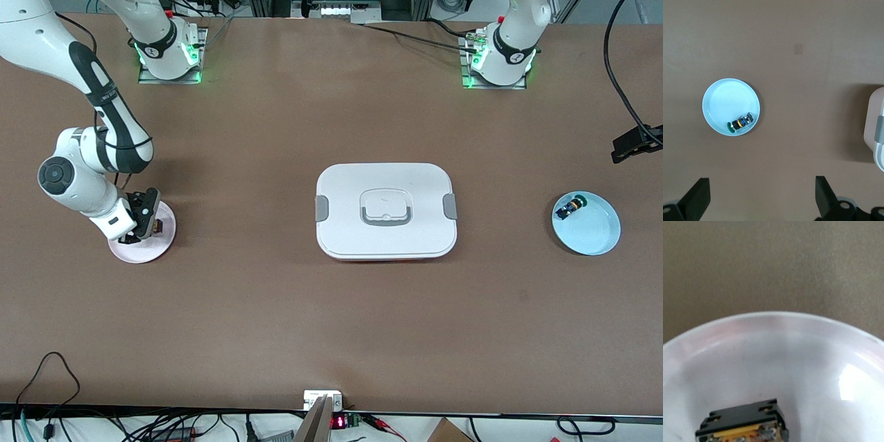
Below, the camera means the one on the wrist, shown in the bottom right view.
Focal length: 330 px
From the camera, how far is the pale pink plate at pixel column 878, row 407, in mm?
roughly 155 millimeters
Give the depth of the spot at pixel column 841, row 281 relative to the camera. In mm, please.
roughly 161 millimeters
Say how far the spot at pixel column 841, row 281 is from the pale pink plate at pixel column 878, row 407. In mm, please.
roughly 64 millimeters
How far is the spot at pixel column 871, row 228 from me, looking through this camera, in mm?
roughly 160 millimeters
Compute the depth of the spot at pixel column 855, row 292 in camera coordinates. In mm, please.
roughly 161 millimeters
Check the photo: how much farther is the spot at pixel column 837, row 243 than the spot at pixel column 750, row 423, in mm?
roughly 31 millimeters
